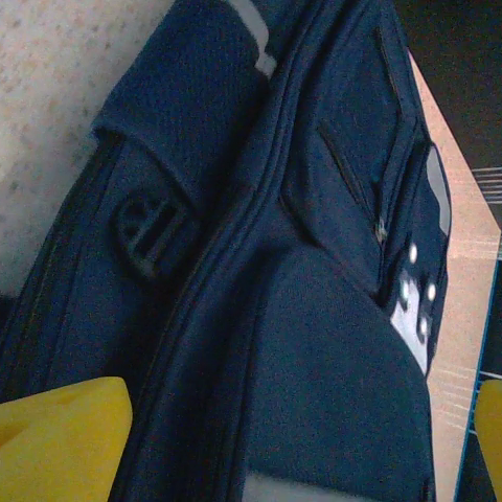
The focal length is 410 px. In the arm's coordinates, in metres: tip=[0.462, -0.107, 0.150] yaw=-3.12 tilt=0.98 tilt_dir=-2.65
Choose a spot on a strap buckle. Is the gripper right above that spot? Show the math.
Strap buckle: at (151, 231)
Where the gripper would land: (124, 337)
Offset right in the image ≈ 0.012 m
Offset up in the image ≈ 0.037 m
Image right, in the arm's axes = (cos(yaw), sin(yaw)) = (cos(-3.12), sin(-3.12)) = (-1.000, -0.022)
Image up, in the arm's axes = (-sin(yaw), cos(yaw)) = (0.022, -1.000)
Move = offset right × image right + offset up × image up = 0.012 × (-1.000, -0.022) + 0.037 × (0.022, -1.000) = (-0.011, -0.037) m
Goal = tip + move = (0.462, -0.107) + (-0.011, -0.037) = (0.451, -0.144) m
Length of the move = √((-0.011)² + (-0.037)²) = 0.039 m
Lined up (within 0.02 m)? 0.039 ≥ 0.02, so no
